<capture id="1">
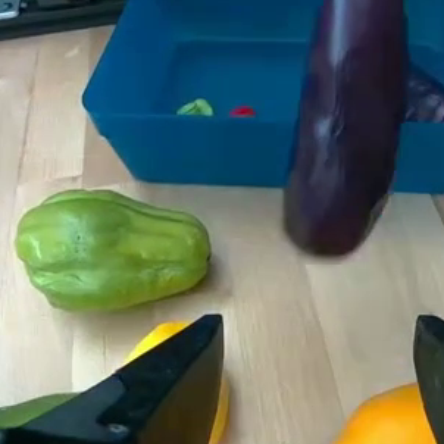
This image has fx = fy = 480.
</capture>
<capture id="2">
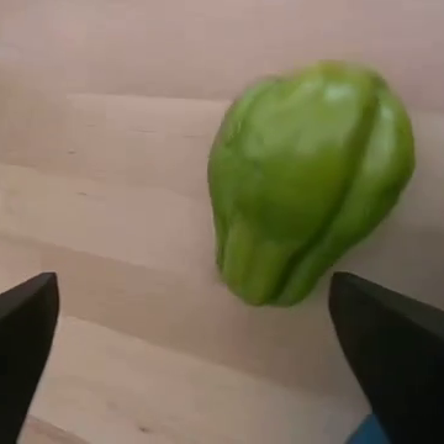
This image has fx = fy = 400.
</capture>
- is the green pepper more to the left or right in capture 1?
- left
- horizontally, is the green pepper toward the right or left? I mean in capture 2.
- right
